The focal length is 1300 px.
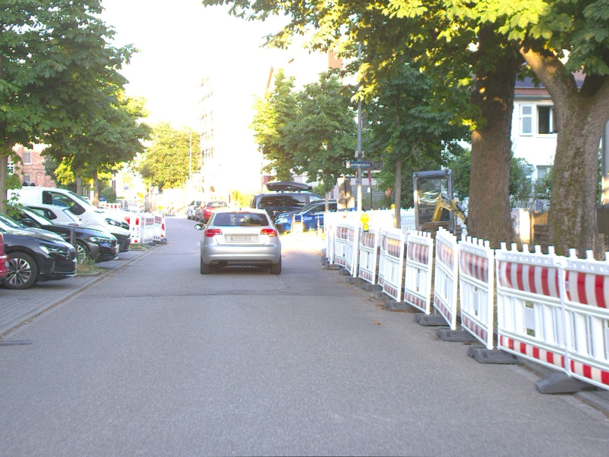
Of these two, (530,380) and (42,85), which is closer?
(530,380)

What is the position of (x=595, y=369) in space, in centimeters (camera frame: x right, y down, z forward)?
(230, 111, 1032)

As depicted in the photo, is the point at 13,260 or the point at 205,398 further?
the point at 13,260

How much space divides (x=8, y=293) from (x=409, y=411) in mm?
12628

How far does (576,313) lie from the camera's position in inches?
420

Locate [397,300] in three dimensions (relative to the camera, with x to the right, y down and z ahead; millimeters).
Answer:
(1472, 1120, 20503)

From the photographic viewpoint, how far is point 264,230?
2701cm

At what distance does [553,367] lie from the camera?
477 inches

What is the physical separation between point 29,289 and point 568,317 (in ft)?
43.3

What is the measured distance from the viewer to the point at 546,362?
473 inches

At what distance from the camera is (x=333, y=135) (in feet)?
188

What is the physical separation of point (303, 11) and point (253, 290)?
623 centimetres

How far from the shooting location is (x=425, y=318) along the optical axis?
17.3 metres

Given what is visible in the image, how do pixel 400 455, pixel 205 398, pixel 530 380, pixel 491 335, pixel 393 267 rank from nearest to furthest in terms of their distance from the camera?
pixel 400 455 < pixel 205 398 < pixel 530 380 < pixel 491 335 < pixel 393 267

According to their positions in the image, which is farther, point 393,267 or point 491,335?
point 393,267

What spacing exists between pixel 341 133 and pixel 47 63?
3042 cm

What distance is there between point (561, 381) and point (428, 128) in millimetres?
28895

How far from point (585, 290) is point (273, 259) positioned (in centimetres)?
1691

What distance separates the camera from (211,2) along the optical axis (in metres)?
21.0

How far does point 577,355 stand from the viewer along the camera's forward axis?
1077 centimetres

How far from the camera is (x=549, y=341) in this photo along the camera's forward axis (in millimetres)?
11634

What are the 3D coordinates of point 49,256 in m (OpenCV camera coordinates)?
(-4.52, 0.49, 23.15)

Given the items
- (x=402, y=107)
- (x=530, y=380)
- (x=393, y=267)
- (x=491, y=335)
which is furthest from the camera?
(x=402, y=107)
